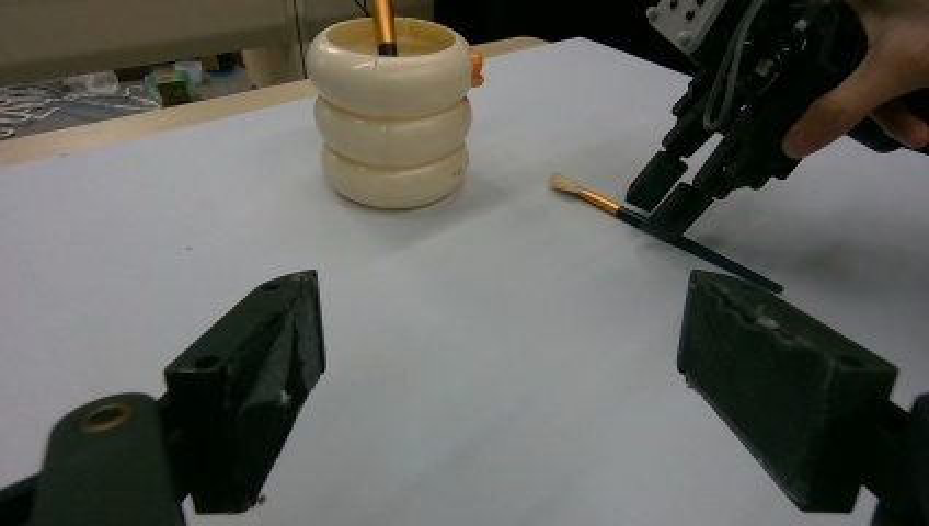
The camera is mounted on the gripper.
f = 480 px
If I'm looking through this camera, how far away is the cream ringed holder at 391,117?

10.8 in

Does the width of the cream ringed holder at 391,117 exceed 2 in? Return a boolean.

true

